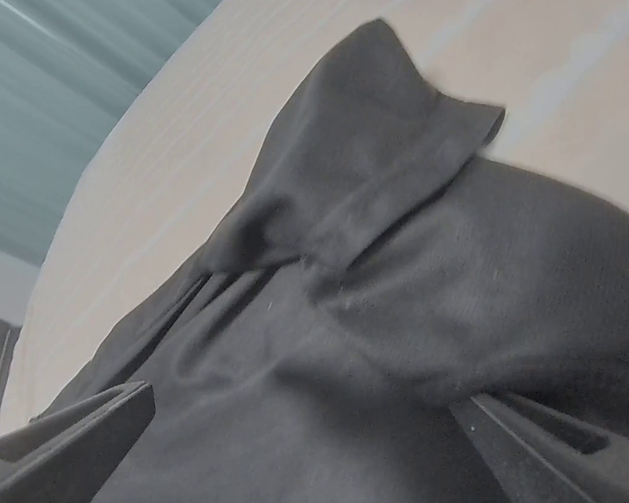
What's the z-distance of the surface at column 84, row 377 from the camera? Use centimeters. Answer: 22.1 centimeters.
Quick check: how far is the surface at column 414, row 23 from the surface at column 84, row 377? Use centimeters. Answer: 36.7 centimeters.
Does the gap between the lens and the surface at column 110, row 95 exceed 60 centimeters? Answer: Yep.
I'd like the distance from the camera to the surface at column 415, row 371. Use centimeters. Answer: 9.9 centimeters.
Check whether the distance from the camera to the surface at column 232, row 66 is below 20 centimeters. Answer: Nope.
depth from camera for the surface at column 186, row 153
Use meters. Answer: 0.316 meters.
